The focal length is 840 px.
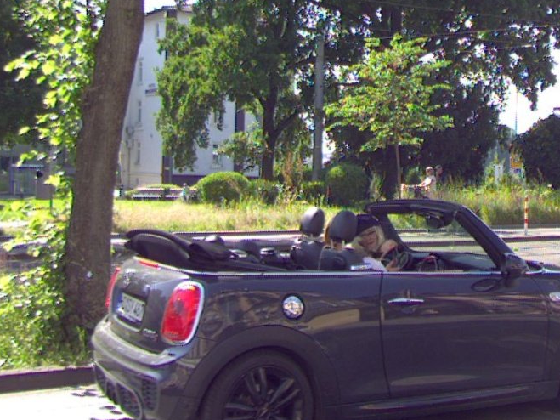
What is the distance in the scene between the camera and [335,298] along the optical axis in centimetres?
452

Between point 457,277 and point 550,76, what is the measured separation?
4073cm

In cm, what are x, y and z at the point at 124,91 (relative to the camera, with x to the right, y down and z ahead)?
(-132, -98, 720)

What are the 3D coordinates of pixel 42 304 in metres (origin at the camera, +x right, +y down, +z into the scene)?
(-1.93, 0.73, 6.97)

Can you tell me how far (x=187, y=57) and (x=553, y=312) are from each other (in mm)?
33891

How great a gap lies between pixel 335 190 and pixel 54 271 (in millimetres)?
23092

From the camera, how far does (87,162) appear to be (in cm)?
714

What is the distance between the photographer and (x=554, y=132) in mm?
39736

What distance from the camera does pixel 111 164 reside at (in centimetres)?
731

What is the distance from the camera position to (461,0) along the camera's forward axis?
38.8 metres

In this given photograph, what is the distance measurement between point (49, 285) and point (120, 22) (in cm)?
220

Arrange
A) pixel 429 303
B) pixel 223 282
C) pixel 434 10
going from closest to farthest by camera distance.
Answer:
pixel 223 282
pixel 429 303
pixel 434 10

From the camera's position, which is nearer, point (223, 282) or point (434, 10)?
point (223, 282)

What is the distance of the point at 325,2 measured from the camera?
1712 inches

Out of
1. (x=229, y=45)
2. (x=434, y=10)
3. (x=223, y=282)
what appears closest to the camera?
(x=223, y=282)

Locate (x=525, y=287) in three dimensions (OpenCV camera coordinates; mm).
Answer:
(1554, 469, 5226)

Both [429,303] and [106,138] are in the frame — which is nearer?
[429,303]

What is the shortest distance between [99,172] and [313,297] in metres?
3.25

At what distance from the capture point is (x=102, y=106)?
711cm

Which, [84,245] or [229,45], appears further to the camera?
[229,45]

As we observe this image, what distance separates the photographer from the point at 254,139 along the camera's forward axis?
5345cm

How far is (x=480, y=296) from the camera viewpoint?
16.4 ft

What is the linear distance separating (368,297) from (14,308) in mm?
4243
